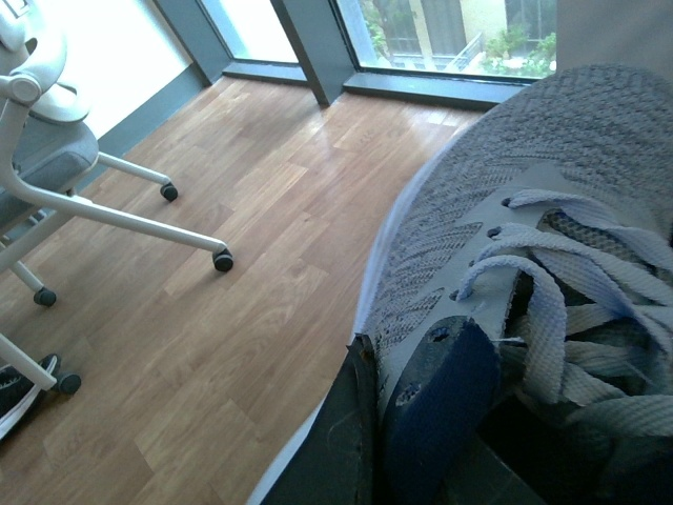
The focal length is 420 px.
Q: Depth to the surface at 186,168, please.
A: About 148.9 cm
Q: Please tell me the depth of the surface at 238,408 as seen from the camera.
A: About 77.8 cm
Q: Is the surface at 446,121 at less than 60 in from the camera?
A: Yes
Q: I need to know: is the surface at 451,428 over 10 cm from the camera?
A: No
